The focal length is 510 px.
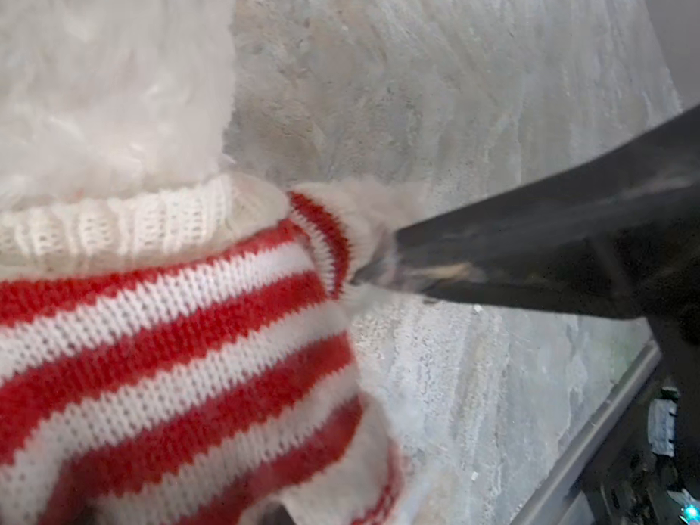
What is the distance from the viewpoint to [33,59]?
69mm

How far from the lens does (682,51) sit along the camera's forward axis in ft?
2.06

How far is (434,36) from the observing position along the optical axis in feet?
1.08

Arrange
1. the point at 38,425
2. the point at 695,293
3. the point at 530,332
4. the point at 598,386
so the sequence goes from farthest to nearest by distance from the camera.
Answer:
the point at 598,386, the point at 530,332, the point at 695,293, the point at 38,425

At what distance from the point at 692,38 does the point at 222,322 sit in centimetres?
66.4

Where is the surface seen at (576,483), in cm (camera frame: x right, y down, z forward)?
(12.5, 12.3, 36.9)

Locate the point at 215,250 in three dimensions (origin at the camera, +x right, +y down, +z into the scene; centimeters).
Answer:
(-2.7, -0.2, 9.8)

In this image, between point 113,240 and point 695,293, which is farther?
point 695,293

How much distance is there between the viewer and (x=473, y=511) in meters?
0.30

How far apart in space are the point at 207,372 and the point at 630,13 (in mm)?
576

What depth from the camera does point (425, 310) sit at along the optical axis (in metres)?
0.29

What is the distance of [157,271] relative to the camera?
0.09 m

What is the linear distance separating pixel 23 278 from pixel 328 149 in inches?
7.59

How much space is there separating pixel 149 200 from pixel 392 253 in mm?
45

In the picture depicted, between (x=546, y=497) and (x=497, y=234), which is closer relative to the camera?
(x=497, y=234)

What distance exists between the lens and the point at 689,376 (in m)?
0.14

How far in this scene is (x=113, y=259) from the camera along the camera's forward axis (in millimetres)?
83

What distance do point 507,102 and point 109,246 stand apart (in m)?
0.34

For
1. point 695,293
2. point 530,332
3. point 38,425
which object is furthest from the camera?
point 530,332

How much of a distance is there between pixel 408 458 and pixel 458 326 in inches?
2.98

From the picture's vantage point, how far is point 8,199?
75 mm

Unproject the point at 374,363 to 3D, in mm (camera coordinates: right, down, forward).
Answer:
(8, 45, 258)

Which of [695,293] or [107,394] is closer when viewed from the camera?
[107,394]
